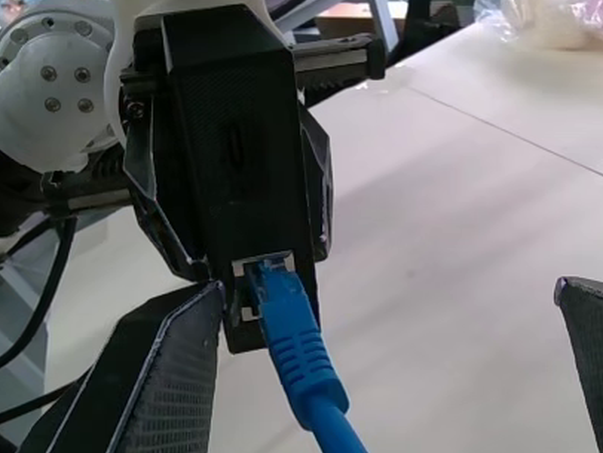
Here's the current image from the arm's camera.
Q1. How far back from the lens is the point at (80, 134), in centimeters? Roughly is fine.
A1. 23 cm

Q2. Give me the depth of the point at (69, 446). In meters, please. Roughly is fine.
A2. 0.06 m

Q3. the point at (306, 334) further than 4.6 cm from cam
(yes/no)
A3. yes

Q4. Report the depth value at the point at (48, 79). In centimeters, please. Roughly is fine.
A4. 22 cm

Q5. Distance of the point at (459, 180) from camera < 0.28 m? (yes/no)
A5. no

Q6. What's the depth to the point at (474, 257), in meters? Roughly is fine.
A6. 0.33 m

